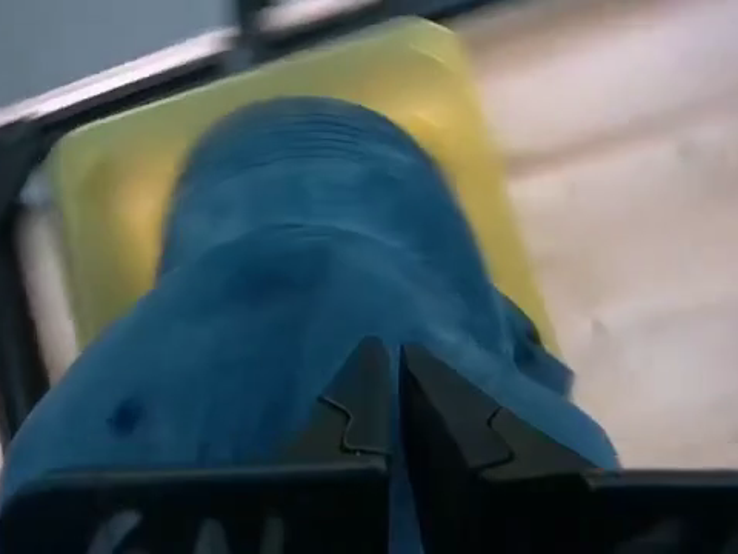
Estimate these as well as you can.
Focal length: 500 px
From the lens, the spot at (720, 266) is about 25.6 centimetres away.
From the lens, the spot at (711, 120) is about 26.5 centimetres away.
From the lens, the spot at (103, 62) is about 28.8 centimetres away.
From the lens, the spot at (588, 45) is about 27.6 centimetres away.
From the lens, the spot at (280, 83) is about 23.2 centimetres away.
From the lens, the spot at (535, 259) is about 26.4 centimetres away.
